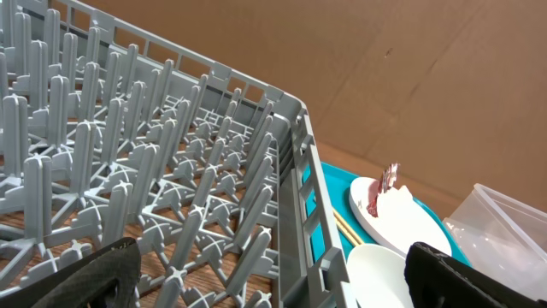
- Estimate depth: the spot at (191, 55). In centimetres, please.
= 43.8
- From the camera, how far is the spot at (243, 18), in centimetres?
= 50.4
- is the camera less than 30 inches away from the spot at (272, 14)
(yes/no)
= Yes.
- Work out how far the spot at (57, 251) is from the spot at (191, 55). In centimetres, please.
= 32.5
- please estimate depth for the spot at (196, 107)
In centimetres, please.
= 44.4
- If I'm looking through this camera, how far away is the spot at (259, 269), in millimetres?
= 264
